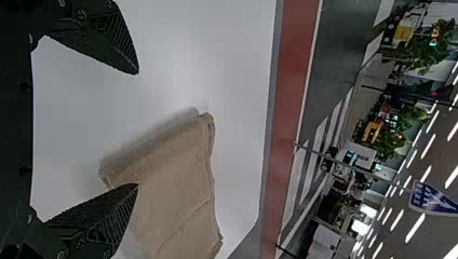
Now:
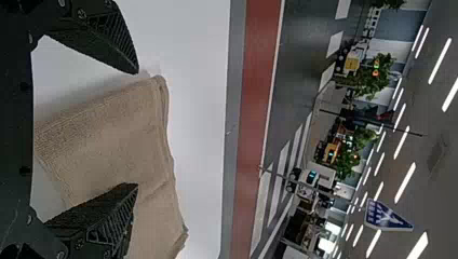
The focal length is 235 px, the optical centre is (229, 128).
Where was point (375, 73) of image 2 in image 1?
[432, 44]
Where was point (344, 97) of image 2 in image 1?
[390, 72]
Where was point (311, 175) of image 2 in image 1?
[349, 154]
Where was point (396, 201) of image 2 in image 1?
[447, 186]
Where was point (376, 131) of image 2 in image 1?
[427, 110]
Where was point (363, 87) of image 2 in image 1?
[416, 60]
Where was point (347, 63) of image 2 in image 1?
[398, 32]
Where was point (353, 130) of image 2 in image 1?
[399, 108]
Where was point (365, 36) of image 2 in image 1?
[423, 0]
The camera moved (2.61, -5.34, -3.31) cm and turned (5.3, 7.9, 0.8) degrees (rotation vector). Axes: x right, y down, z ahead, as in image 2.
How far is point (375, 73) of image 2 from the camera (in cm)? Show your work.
Same point in image 1: (432, 44)
Lens distortion: small
Corrected for the turn = (432, 44) rotated by (-5.3, -7.9, -0.8) degrees = (376, 72)
Shift in x = 376 - 375 = 1 px, too small to triangulate
Depth: about 804.8 cm
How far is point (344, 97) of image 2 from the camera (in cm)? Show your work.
Same point in image 1: (390, 72)
Lens distortion: small
Corrected for the turn = (390, 72) rotated by (-5.3, -7.9, -0.8) degrees = (343, 96)
Shift in x = 343 - 344 = -1 px, too small to triangulate
Depth: about 949.1 cm
